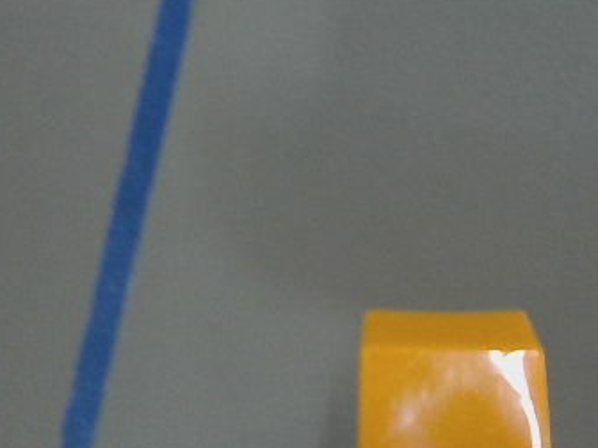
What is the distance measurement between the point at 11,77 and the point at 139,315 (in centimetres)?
7.5

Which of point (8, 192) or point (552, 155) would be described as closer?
point (552, 155)

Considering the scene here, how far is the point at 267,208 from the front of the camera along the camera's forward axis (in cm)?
22.6

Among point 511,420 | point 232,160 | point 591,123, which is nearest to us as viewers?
point 511,420

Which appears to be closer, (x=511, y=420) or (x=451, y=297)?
(x=511, y=420)

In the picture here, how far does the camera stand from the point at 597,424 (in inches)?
8.49

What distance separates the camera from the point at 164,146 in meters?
0.229

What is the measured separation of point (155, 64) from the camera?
0.226 metres

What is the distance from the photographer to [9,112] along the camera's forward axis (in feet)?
0.777

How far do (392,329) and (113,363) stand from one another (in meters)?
0.118

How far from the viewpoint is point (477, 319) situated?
0.150 meters

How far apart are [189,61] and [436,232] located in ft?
0.267

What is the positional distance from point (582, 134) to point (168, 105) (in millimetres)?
111

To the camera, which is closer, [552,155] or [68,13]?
[552,155]

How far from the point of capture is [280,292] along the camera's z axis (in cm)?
22.9

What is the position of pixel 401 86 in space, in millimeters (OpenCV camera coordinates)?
(27, -36, 214)

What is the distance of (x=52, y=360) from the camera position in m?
0.244

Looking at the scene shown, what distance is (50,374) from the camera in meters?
0.245

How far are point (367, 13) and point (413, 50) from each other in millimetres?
16

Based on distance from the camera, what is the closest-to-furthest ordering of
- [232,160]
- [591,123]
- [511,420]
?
[511,420] → [591,123] → [232,160]

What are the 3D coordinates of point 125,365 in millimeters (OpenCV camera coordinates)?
(-48, 39, 240)

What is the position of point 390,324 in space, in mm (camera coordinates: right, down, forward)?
(17, 18, 149)
